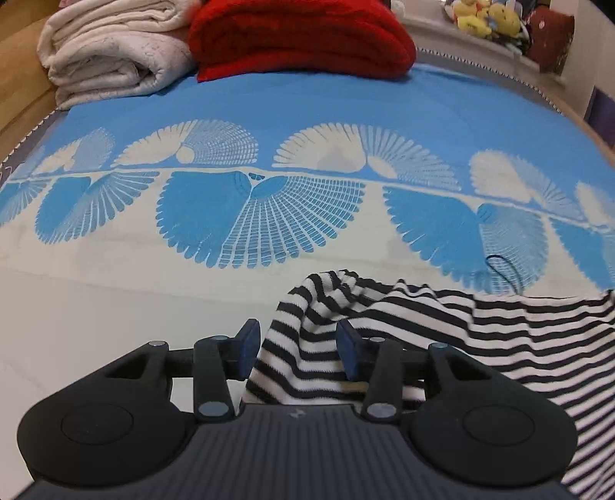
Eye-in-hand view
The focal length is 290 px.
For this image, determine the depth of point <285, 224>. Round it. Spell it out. thirty-one centimetres
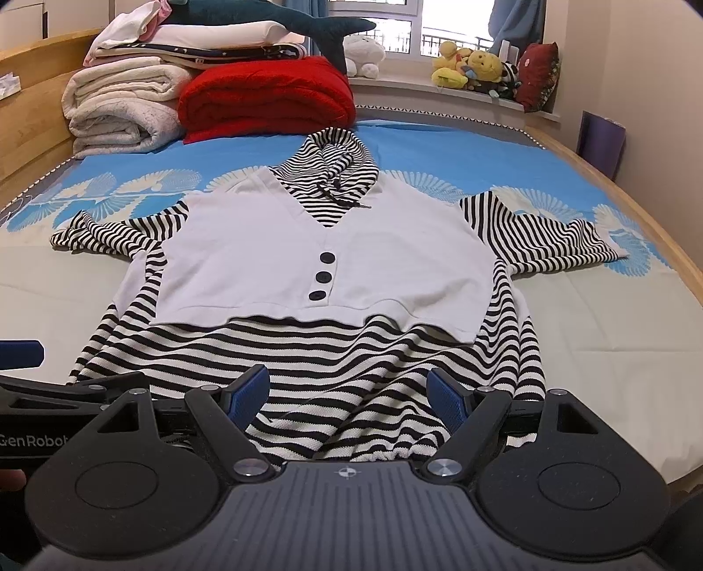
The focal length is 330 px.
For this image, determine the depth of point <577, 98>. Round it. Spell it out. one hundred one centimetres
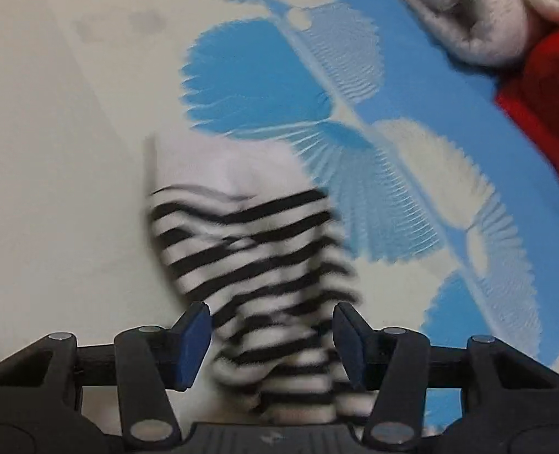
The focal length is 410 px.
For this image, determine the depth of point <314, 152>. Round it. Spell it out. thirty-one centimetres
